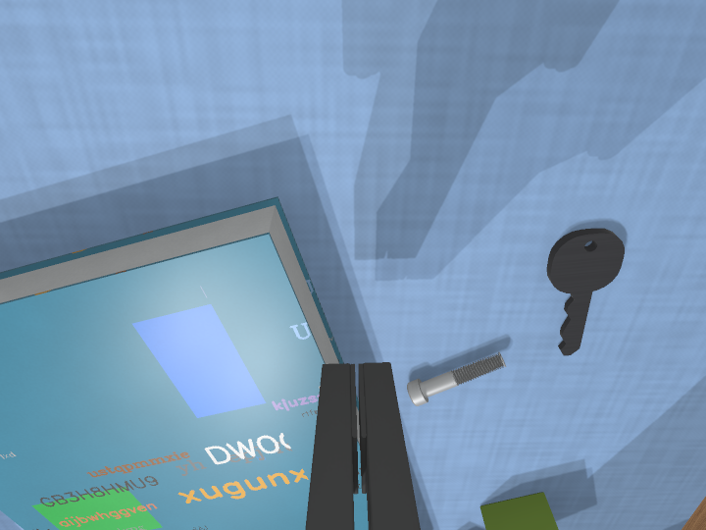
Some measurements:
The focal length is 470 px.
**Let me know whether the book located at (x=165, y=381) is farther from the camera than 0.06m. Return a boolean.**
true

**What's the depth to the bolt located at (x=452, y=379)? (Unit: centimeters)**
17.3

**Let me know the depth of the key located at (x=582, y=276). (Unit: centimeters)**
15.4

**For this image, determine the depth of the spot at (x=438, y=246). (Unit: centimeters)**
15.0

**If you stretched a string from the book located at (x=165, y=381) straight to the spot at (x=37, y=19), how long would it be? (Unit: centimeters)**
10.2

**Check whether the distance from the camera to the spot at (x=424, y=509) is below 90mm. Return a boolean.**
false

